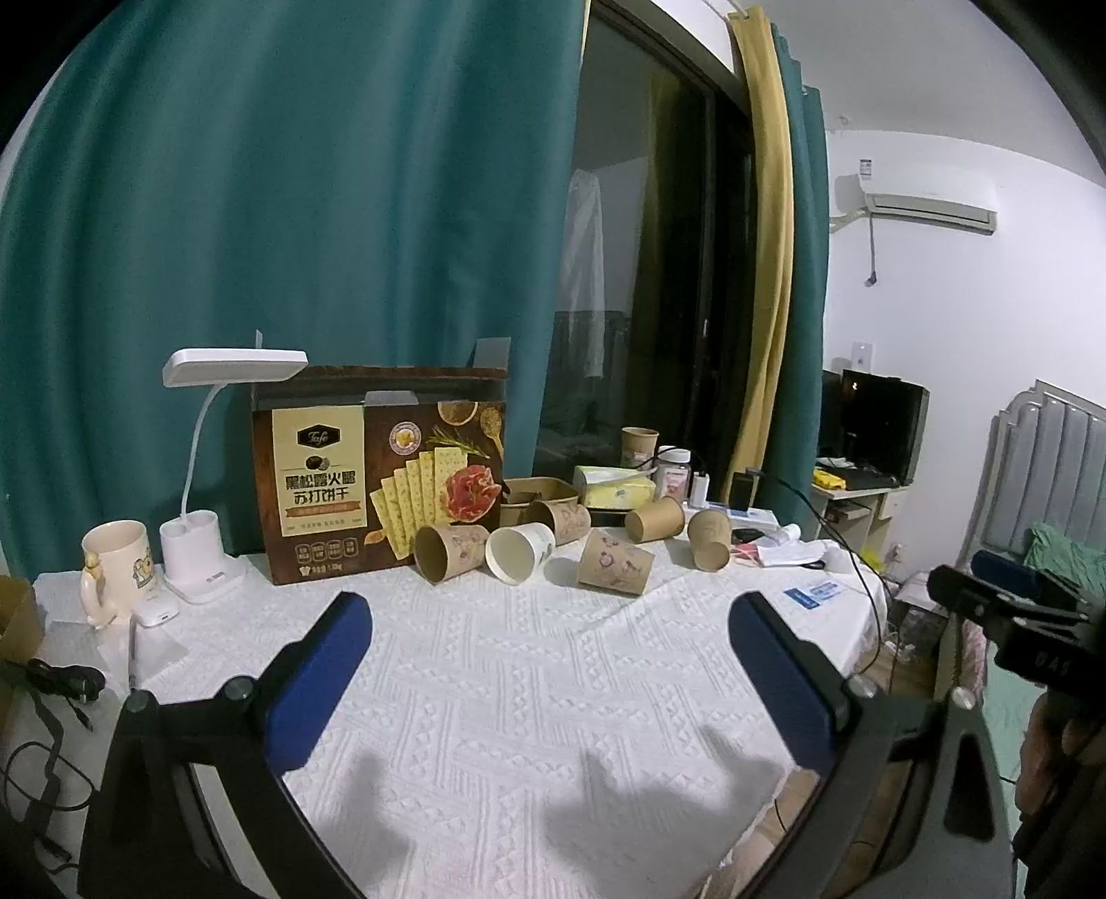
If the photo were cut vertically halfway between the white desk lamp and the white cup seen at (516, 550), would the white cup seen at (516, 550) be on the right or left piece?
right
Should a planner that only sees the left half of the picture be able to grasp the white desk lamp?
yes
